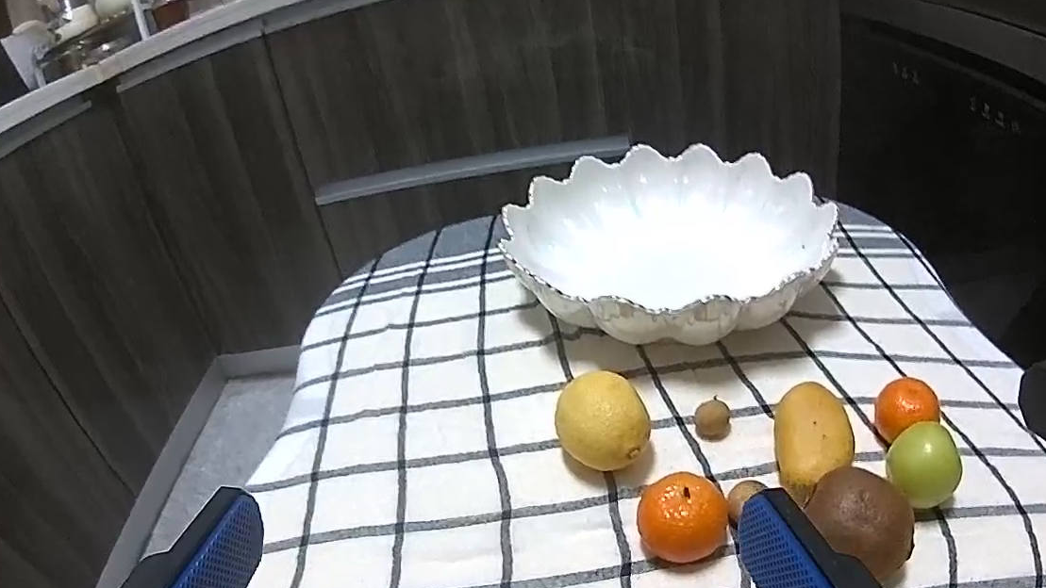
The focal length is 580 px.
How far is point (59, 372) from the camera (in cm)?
76.2
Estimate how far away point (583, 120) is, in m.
0.95
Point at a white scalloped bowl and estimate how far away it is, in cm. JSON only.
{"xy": [646, 246], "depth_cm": 53.9}
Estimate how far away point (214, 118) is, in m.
0.94
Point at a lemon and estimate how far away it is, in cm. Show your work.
Position in the image: (599, 412)
Edge pixels: (585, 374), (617, 468)
Span in pixels = √((617 - 585)² + (468 - 374)²) = 99 px
Real span ≈ 5.7 cm
Depth = focal length × real span / span in pixels = 580 × 5.7 / 99 = 33.4 cm
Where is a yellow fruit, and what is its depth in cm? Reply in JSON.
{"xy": [814, 433], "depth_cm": 28.7}
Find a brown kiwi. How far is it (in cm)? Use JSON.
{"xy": [855, 510], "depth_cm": 22.4}
